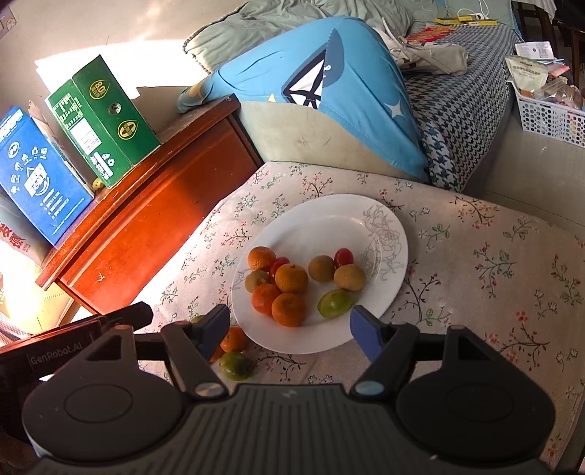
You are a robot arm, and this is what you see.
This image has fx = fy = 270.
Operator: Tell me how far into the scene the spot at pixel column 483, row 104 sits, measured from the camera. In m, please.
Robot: 0.465
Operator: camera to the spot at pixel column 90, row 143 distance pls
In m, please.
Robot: 0.314
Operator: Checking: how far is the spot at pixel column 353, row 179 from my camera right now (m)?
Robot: 0.356
